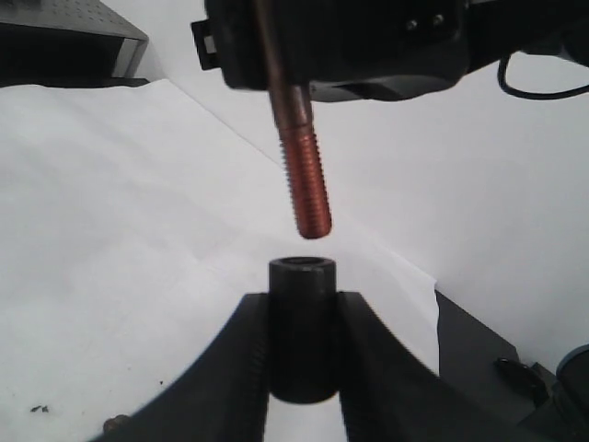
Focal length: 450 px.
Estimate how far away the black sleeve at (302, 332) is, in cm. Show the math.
Physical size ≈ 3.4 cm
Endpoints: (302, 257), (302, 402)
Size in pixels = 402 - 257 = 145 px
Distance from the camera = focal length × physical size / size in pixels = 450 × 3.4 / 145 = 10.6 cm
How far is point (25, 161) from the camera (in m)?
0.433
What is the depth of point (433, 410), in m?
0.067
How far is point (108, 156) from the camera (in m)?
0.521
